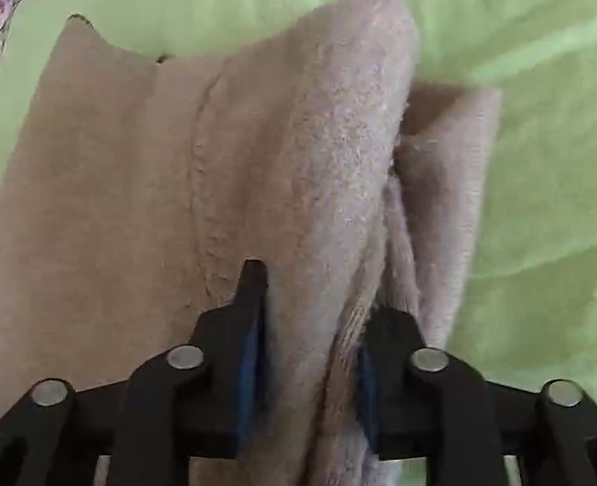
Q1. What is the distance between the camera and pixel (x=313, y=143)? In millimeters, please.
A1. Pixel (x=313, y=143) sits about 109 millimeters away.

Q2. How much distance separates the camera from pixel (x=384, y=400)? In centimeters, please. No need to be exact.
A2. Roughly 8 centimeters.

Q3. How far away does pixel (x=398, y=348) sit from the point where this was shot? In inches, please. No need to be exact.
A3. Close to 4 inches.

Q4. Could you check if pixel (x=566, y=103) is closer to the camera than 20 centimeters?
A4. yes

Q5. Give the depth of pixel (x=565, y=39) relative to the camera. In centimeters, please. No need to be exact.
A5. It's 13 centimeters away.

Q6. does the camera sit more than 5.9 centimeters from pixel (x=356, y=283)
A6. yes

